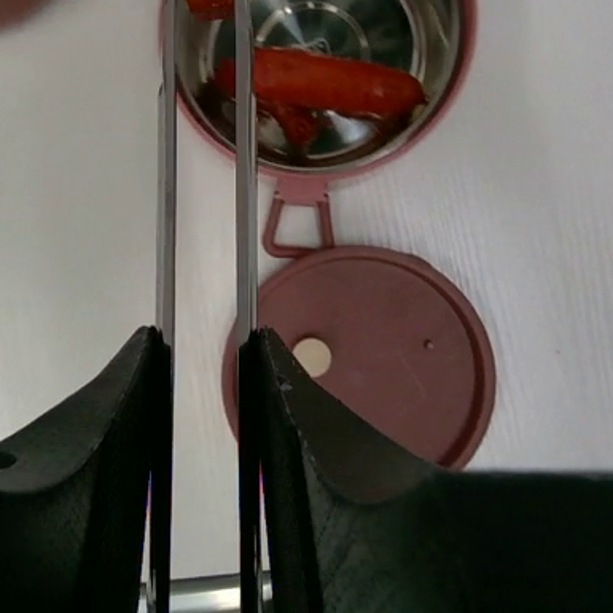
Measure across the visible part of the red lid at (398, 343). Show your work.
Real size ≈ 13.0 cm
Endpoints: (293, 264), (491, 413)
Size in the image = √((491 - 293)² + (413 - 264)²) = 248 px
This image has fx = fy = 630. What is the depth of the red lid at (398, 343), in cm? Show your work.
Distance from the camera = focal length · real size / size in the image = 630 · 13.0 / 248 = 33.0 cm
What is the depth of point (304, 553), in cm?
6.7
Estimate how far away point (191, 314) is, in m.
0.356
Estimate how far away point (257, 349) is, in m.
0.132
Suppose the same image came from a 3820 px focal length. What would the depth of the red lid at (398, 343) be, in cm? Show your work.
Distance from the camera = focal length · real size / size in the image = 3820 · 13.0 / 248 = 200.2 cm
